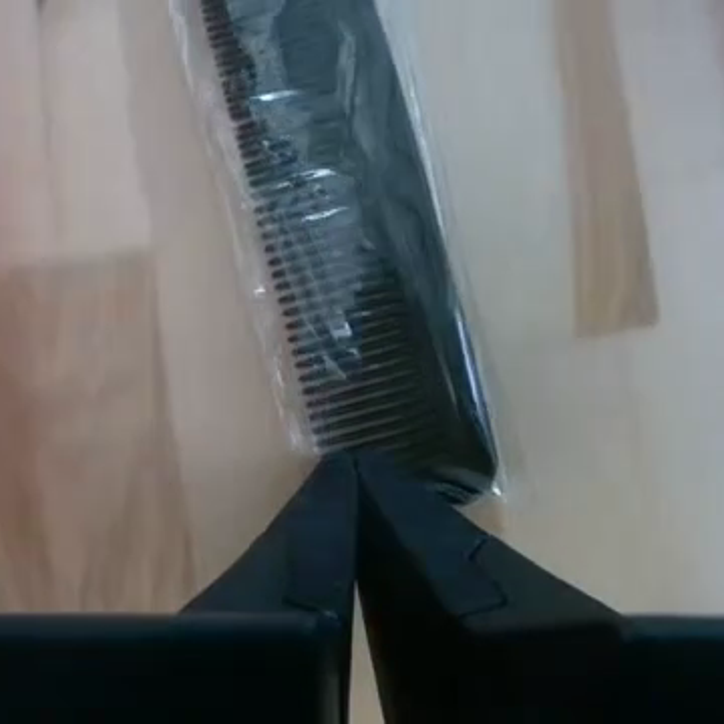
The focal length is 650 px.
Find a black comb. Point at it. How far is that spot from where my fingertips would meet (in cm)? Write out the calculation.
Where the fingertips would meet: at (362, 482), depth ~ 11.0 cm
Black comb: at (340, 192), depth ~ 11.3 cm
Ahead = object depth - fingertip depth = 11.3 - 11.0 = 0.3 cm
Right of the fingertips ~ -0.3 cm
Down from the fingertips ~ -5.0 cm
Total distance = sqrt(ahead**2 + right**2 + down**2) = sqrt(0.3**2 + (-0.3)**2 + (-5.0)**2) = 5.0 cm
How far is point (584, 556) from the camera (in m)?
0.114
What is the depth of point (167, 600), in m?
0.113
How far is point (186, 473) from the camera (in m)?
0.113
